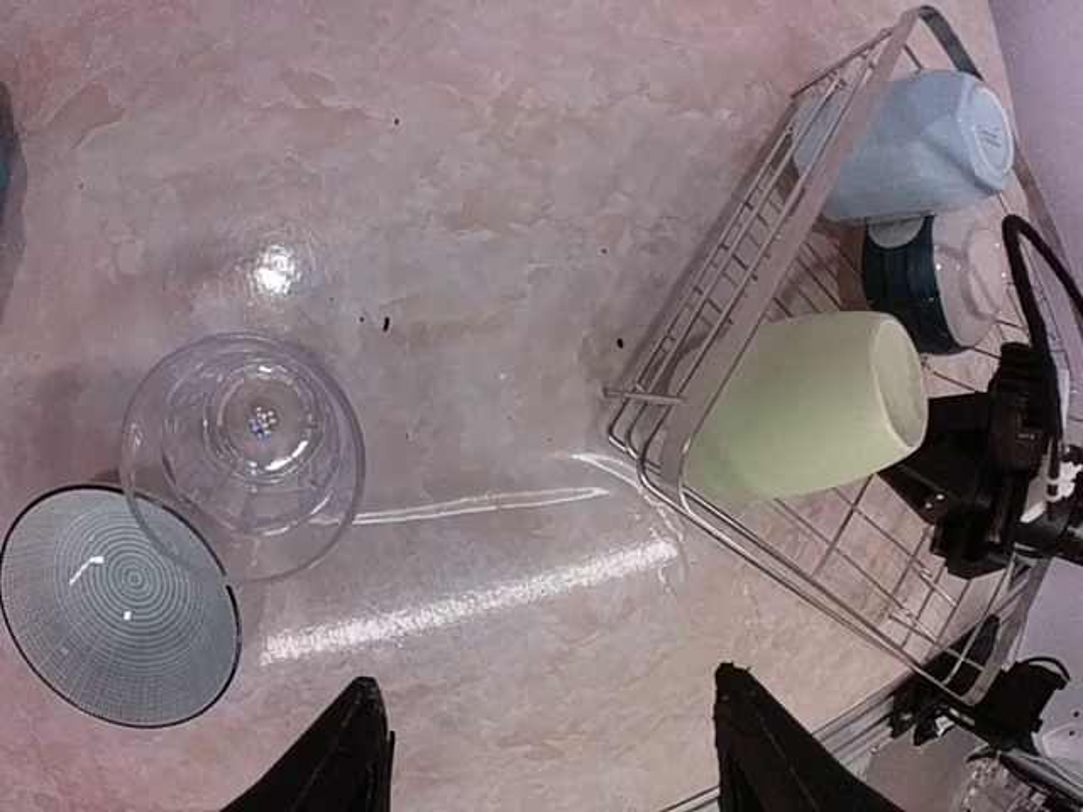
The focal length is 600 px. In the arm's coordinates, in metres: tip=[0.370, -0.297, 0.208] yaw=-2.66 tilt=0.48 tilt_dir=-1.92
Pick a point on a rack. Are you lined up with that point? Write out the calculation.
Rack: pixel (848, 548)
Going straight down, the gripper lands at: (397, 463)
Offset right in the image ≈ 0.317 m
Offset up in the image ≈ -0.101 m
Image right, in the arm's axes = (cos(yaw), sin(yaw)) = (cos(-2.66), sin(-2.66)) = (-0.886, -0.463)
Image up, in the arm's axes = (-sin(yaw), cos(yaw)) = (0.463, -0.886)
Move = offset right × image right + offset up × image up = 0.317 × (-0.886, -0.463) + (-0.101) × (0.463, -0.886) = (-0.328, -0.057) m
Goal = tip + move = (0.370, -0.297) + (-0.328, -0.057) = (0.042, -0.354) m
Distance to move = √((-0.328)² + (-0.057)²) = 0.333 m
Lined up (within 0.02 m)? 0.333 ≥ 0.02, so no
